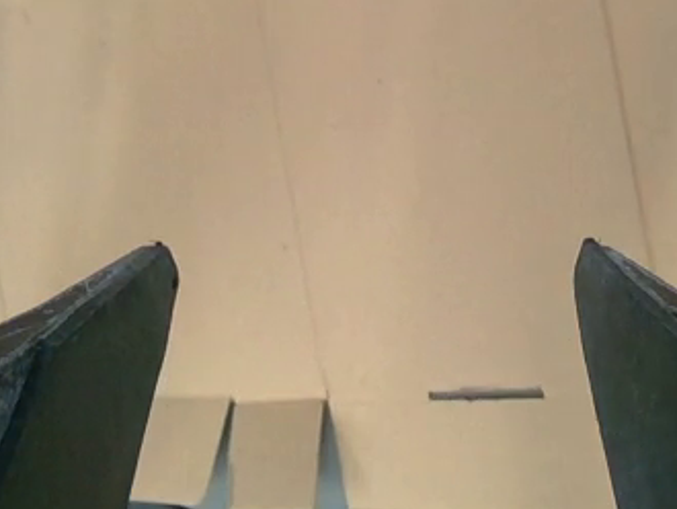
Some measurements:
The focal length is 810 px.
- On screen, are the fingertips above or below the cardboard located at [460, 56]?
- In the photo, the fingertips are below the cardboard located at [460, 56].
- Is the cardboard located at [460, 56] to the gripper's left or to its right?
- Right.
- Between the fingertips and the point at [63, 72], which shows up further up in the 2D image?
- The point at [63, 72] is further up in the 2D image.
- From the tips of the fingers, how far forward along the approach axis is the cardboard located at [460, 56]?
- The cardboard located at [460, 56] is 20.2 centimetres ahead.
